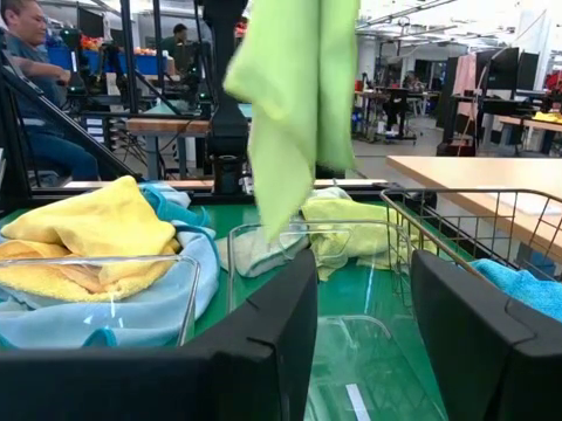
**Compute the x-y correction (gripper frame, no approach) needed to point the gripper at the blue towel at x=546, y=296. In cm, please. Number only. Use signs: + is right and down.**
[+17.0, +11.9]

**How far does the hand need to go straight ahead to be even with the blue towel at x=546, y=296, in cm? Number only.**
16.9

